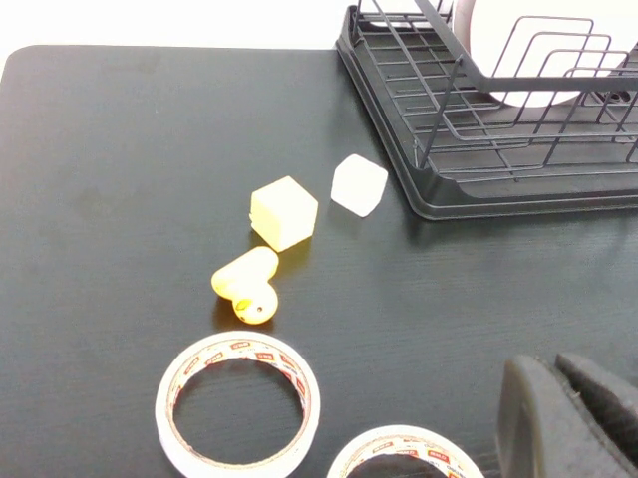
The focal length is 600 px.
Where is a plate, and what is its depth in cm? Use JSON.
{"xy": [519, 39], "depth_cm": 60.1}
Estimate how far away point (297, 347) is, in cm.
40.2
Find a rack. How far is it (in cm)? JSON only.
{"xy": [471, 154], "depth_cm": 56.5}
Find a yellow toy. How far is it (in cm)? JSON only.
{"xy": [240, 281], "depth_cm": 39.7}
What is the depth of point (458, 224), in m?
0.511
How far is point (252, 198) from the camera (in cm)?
45.2
